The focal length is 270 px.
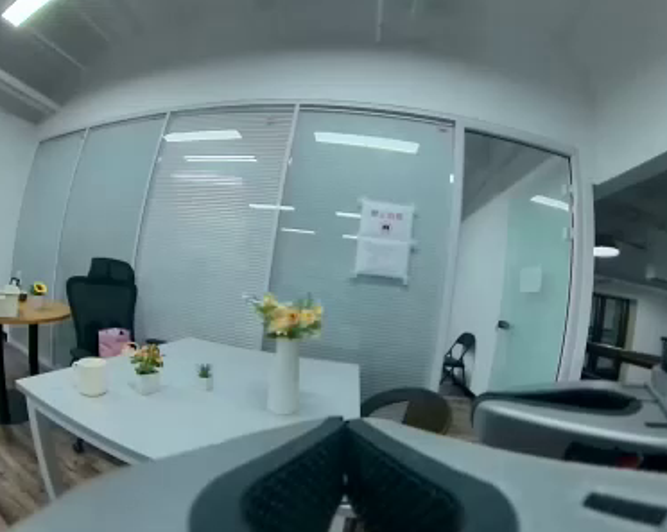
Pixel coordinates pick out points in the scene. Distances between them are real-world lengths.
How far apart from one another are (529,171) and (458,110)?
3.091 ft

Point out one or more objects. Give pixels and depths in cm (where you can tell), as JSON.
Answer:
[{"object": "mug", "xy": [92, 378]}, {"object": "small plant", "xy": [144, 359], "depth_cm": 68.7}]

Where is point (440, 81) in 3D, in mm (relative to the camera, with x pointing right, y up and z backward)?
(753, 1354, -1681)

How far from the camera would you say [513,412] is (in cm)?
10.0

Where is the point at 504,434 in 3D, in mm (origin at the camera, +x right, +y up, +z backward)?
(82, -81, -102)

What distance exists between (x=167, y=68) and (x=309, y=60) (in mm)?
1318

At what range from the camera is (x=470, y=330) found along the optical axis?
2350mm

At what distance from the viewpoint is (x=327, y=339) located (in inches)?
62.06

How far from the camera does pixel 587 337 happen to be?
1347mm

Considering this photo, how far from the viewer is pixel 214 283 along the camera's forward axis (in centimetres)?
168.2

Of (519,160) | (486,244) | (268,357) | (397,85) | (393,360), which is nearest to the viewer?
(268,357)

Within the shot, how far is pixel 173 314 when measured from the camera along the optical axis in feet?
5.546

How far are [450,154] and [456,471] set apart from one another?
190.3 cm

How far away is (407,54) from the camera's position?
5.677 feet

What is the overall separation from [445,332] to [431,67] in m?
1.898

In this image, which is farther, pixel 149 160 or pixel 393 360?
pixel 149 160

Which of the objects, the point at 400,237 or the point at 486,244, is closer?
the point at 400,237

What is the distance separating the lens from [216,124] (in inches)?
71.63
